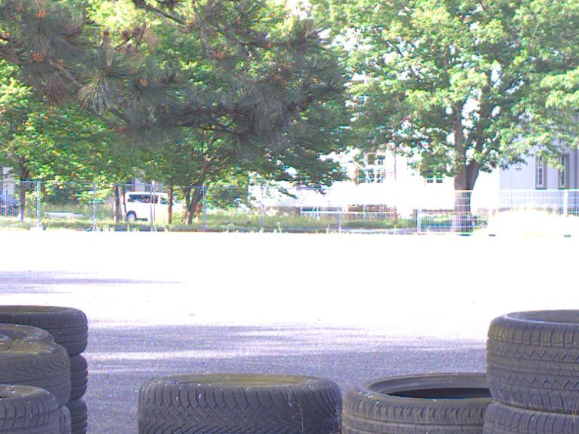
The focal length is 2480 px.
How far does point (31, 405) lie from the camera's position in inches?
327

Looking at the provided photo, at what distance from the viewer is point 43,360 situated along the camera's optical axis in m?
8.95

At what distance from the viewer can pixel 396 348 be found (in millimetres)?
22602

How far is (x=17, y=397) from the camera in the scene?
8.52 m

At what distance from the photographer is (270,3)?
34.3 ft

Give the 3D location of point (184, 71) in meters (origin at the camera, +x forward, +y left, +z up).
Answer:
(10.70, 0.45, 0.63)

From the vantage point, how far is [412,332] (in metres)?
24.9

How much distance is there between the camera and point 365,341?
23562mm

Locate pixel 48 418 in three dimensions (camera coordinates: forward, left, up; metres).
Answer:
(7.98, 0.78, -0.65)

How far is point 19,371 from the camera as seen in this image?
8.51 metres

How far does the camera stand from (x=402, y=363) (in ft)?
68.3

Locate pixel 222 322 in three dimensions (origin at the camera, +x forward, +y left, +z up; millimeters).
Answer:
(26534, 715, -1127)
